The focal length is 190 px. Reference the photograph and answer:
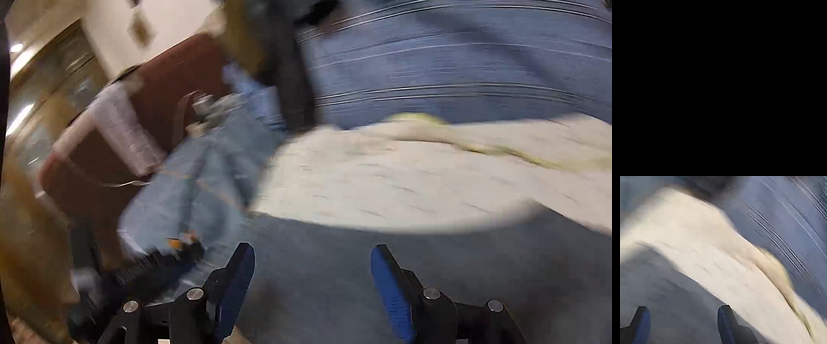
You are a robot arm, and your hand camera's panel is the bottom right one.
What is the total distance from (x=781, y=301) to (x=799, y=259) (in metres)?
0.121

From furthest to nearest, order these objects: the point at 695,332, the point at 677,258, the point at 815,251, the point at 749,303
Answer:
the point at 815,251 > the point at 749,303 > the point at 677,258 > the point at 695,332

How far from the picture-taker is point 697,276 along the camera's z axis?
30.0 cm

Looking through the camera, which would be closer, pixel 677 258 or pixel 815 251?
pixel 677 258

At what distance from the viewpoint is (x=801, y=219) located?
1.493 ft

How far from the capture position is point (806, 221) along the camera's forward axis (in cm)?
45.7

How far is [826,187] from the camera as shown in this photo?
0.433 m

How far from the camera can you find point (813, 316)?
0.492m

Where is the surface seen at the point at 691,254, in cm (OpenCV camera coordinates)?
(-5.4, -0.9, 32.5)

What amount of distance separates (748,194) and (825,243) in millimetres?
245

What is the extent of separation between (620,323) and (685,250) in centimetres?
18.1

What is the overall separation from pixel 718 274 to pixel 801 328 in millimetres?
257

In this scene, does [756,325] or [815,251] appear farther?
[815,251]

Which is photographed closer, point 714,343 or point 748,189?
point 714,343

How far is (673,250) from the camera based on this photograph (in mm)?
303

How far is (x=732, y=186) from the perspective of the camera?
1.412 feet

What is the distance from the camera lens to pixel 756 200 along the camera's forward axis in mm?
440

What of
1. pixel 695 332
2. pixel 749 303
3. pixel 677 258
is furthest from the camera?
pixel 749 303

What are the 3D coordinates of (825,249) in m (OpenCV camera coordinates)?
(0.278, -0.027, 0.469)

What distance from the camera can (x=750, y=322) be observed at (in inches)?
12.22

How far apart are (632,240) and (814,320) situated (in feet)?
1.628

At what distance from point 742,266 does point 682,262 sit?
15.9 cm

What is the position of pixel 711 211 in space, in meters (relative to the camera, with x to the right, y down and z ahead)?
(-0.023, -0.102, 0.402)
